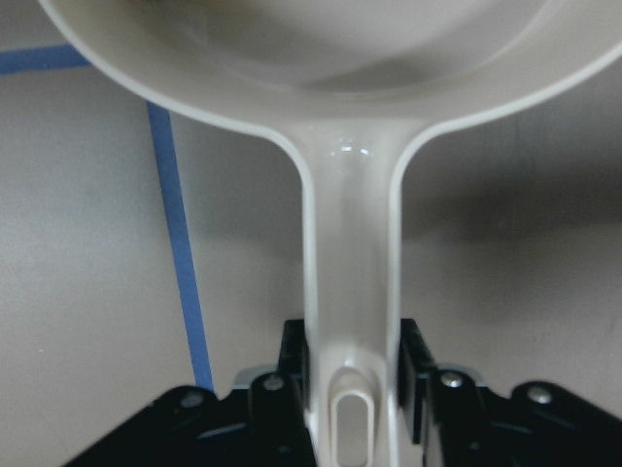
Depth reading at the dustpan handle @ (352, 293)? Round it. 15 centimetres
Depth reading at pixel (138, 453)? Round it. 9 centimetres
Depth reading at pixel (131, 173)? Round it. 22 centimetres
Depth reading at pixel (181, 265)? Round it. 23 centimetres
Depth reading at pixel (147, 354)? Round it. 25 centimetres
Depth reading at pixel (420, 421)? Round it. 12 centimetres
Estimate the distance between the camera and pixel (562, 17). Round it. 17 centimetres
